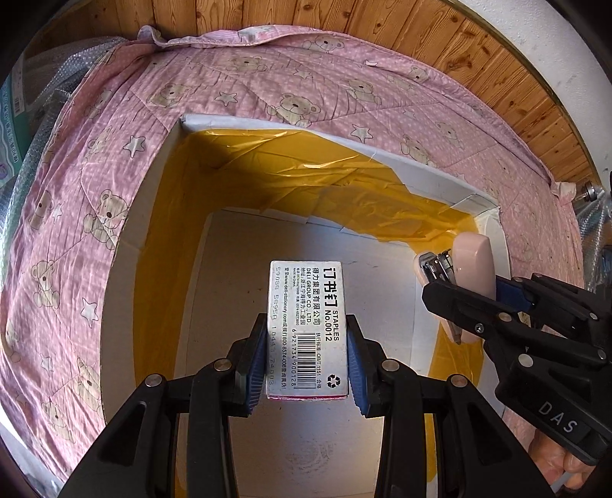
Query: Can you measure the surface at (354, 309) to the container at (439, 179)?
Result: 13.8cm.
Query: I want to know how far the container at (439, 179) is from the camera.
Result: 12.5cm.
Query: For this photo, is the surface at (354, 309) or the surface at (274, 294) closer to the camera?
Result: The surface at (274, 294).
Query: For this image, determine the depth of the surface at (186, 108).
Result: 21.6cm.
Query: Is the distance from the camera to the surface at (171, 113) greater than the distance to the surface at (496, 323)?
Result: Yes.
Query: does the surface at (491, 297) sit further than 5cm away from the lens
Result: Yes.
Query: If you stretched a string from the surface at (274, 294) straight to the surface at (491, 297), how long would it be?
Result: 11.7cm.
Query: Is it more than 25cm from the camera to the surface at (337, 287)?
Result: No.
